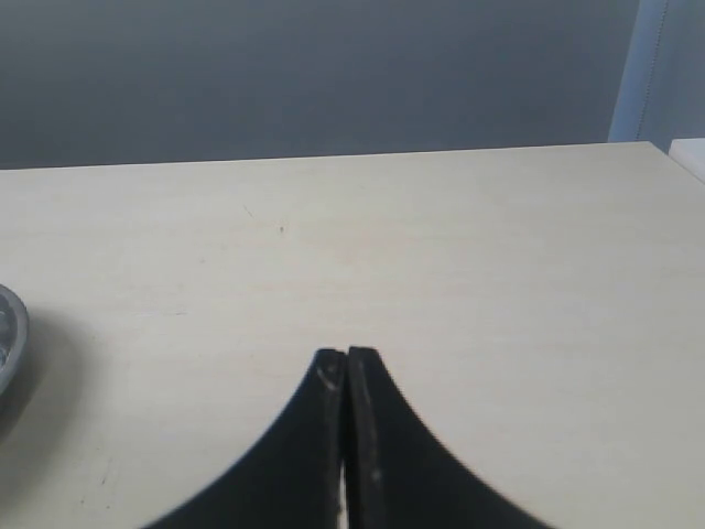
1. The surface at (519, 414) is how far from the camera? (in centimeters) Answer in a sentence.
Measured from the camera, the surface at (519, 414) is 31.6 cm away.
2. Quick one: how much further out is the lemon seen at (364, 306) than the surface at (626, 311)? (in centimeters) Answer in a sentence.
I can't tell, because I don't see any lemon.
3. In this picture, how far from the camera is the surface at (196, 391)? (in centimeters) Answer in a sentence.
Relative to the camera, the surface at (196, 391) sits at a depth of 33.8 cm.
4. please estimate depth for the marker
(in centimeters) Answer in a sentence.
There isn't a marker in this view.
